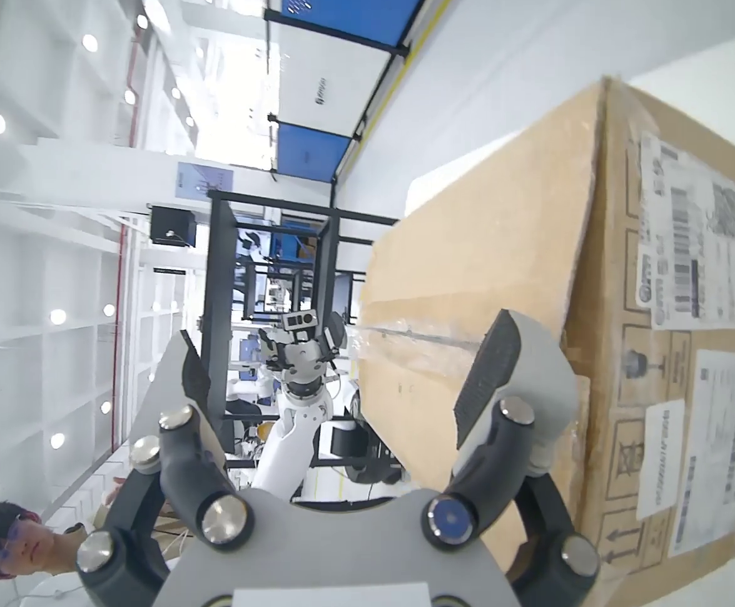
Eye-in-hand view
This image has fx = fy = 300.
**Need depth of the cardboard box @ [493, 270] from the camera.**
I'd estimate 6.3 in.

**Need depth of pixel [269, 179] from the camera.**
I'd estimate 165.3 in.

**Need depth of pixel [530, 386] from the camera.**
I'd estimate 3.0 in.

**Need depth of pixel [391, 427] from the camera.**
I'd estimate 12.4 in.

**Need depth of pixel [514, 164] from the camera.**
I'd estimate 6.4 in.

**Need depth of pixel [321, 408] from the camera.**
I'd estimate 20.7 in.

